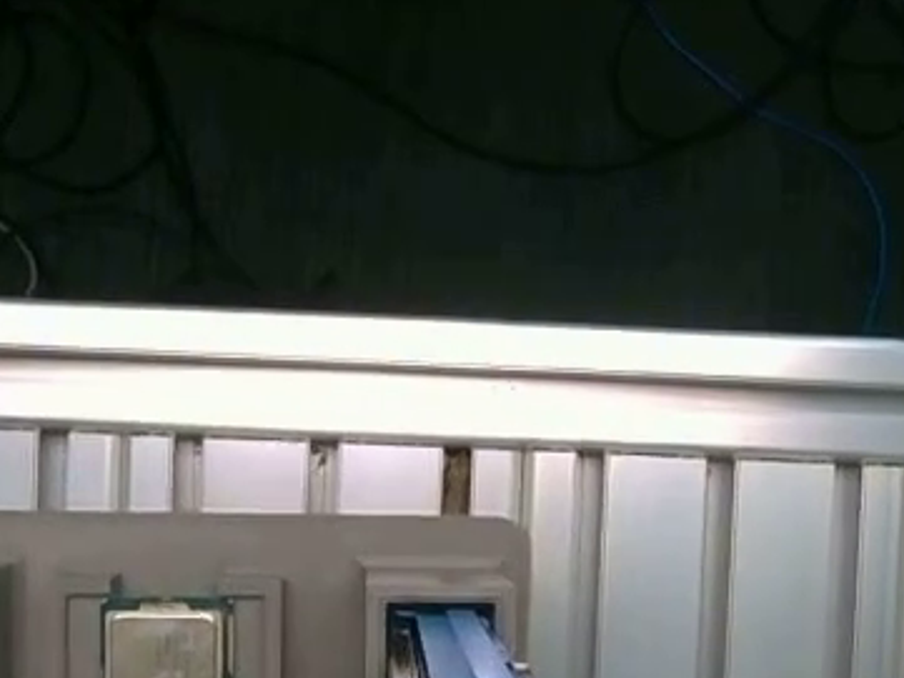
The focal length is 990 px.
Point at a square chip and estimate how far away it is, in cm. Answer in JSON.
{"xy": [166, 664], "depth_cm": 27.2}
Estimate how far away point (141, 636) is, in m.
0.27
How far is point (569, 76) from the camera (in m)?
1.08
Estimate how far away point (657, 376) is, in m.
0.30
